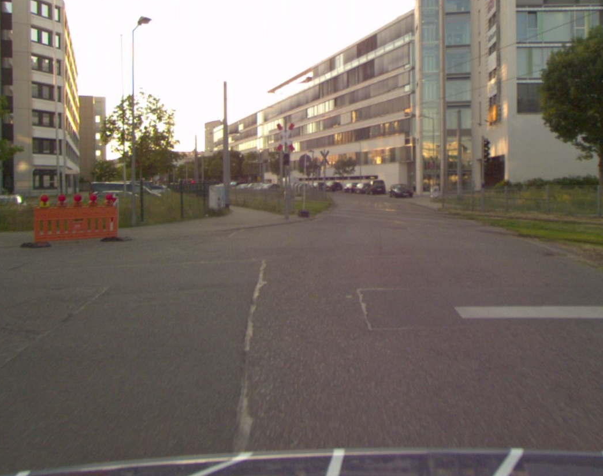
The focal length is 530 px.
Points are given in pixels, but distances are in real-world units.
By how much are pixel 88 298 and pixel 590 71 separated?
102 feet

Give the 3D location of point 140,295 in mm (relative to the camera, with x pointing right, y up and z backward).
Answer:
(-2395, -836, -8336)

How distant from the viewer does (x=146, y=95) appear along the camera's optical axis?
2334 cm

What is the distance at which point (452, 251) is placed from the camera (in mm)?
11705

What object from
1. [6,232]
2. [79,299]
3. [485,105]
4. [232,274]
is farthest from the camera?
[485,105]

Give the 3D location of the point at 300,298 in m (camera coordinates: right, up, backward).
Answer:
(0.03, -0.84, -7.68)

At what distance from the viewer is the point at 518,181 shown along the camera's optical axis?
143ft

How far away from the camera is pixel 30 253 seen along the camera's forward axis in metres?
14.3

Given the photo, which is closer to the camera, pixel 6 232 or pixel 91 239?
pixel 91 239

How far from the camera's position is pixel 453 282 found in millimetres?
8325

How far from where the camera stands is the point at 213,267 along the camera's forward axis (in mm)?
10730

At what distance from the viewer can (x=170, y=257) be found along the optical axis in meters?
12.5

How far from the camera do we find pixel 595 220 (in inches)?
743

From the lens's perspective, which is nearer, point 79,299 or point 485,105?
point 79,299

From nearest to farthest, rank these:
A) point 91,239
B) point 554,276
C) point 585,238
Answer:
point 554,276, point 585,238, point 91,239

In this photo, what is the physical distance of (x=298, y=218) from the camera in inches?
959

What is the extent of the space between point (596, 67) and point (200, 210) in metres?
24.1

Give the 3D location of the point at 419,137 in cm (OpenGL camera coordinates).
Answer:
(1329, 1129, -5665)

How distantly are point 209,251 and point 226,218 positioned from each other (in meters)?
11.2

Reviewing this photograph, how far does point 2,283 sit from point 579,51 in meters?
31.8

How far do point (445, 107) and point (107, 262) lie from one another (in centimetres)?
5060

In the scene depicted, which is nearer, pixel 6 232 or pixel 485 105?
pixel 6 232

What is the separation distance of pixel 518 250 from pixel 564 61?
2445cm
